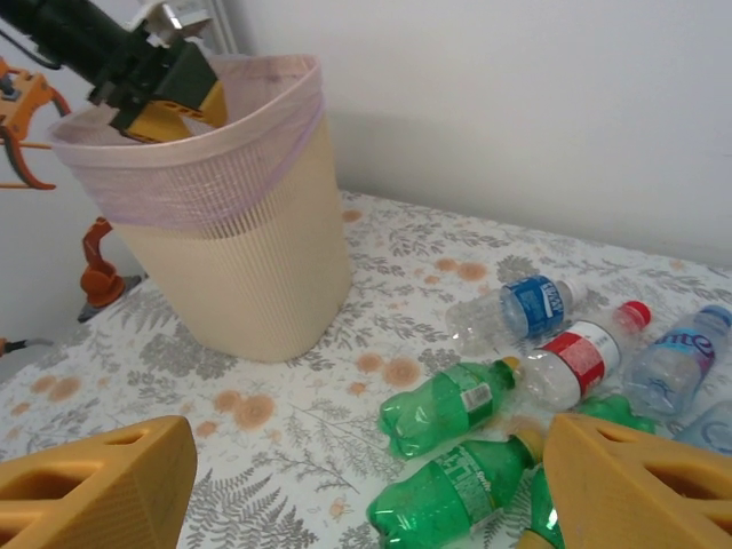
[request] How far should the fingers shift up or down, in the wrist frame, to be in line with the green bottle near x=458, y=492 in meters?
[reply] Down by 0.23 m.
[request] From the wrist camera, does the bin near x=229, y=263 show up left or right of the gripper?
[reply] Left.
[request] Which way is the green bottle near x=458, y=492 from the gripper, left or right?
[reply] Right.
[request] In the approach direction, what's the distance between the fingertips and the bin near x=229, y=263 in meters?
[reply] 0.34 m.
